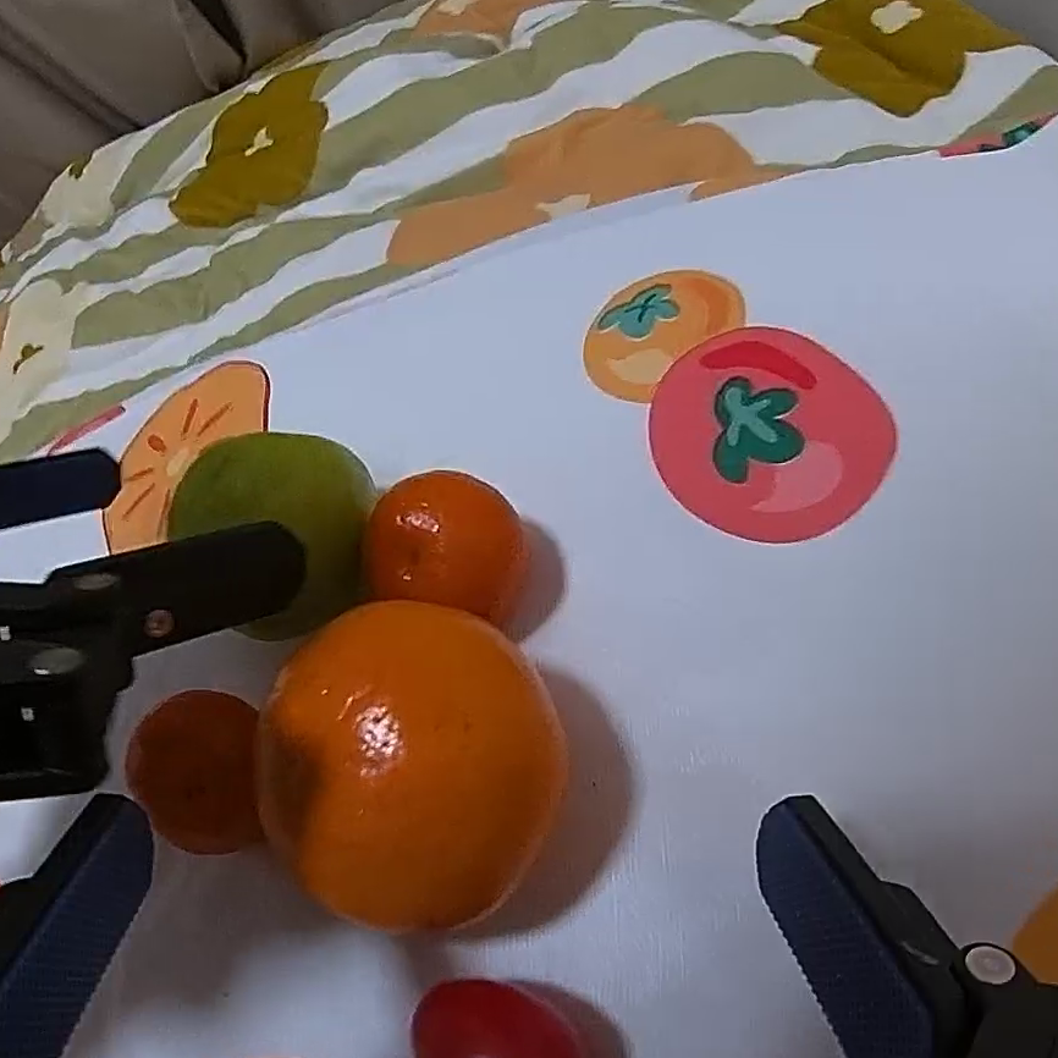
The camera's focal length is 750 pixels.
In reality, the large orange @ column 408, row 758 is 5 centimetres wide.
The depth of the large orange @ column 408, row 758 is 12 centimetres.
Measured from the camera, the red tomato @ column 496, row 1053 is 11 centimetres away.
